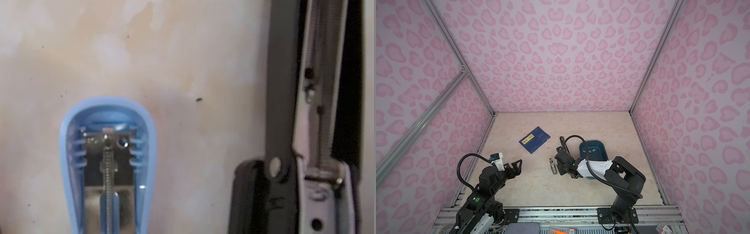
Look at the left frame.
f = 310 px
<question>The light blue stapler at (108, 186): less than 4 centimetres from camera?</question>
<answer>No</answer>
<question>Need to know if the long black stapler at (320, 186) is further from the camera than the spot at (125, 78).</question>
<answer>No</answer>
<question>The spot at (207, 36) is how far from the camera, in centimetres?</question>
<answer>About 14.5 centimetres</answer>
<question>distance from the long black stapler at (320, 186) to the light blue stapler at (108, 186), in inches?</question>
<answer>About 2.6 inches</answer>
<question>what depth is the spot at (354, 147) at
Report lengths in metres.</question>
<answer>About 0.112 metres</answer>
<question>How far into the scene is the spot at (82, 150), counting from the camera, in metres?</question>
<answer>About 0.091 metres</answer>
